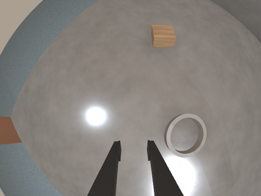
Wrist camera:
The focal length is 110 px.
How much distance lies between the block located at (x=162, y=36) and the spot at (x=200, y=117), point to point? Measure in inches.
8.2 in

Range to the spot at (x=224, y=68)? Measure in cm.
24.4 cm

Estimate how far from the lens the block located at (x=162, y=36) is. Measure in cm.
23.4 cm

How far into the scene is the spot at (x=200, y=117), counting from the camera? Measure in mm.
230 mm

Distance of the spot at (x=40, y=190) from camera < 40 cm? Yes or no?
No

